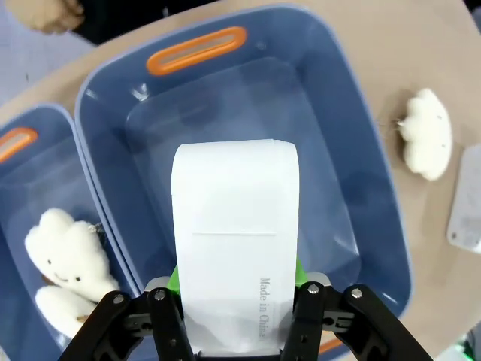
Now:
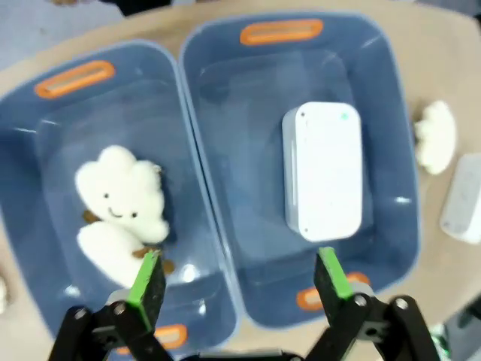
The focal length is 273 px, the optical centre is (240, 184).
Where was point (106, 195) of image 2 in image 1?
[49, 261]
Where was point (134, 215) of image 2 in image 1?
[77, 279]
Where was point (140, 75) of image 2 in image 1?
[68, 130]
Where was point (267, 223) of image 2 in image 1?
hidden
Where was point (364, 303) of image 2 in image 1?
on the gripper
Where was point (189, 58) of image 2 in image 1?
[94, 109]
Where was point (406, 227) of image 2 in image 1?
[394, 259]
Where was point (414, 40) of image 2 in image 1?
[385, 22]
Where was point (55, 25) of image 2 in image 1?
[40, 69]
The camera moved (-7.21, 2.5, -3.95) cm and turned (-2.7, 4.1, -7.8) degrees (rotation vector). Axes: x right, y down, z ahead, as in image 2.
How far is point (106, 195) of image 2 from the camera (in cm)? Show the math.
Match in image 1: (49, 261)
Lens distortion: too large to triangulate
Depth: about 22.6 cm
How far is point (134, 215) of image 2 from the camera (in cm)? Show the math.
Match in image 1: (77, 279)
Lens distortion: too large to triangulate
Depth: about 23.7 cm
